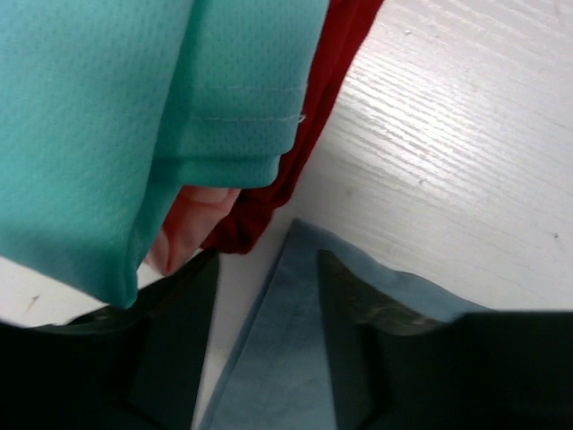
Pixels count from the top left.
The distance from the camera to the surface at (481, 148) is 14.6 centimeters.
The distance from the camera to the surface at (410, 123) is 14.6 centimeters.
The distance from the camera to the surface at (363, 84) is 14.5 centimeters.
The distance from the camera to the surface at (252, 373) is 18.5 centimeters.
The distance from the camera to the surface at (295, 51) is 6.9 centimeters.
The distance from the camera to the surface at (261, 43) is 6.6 centimeters.
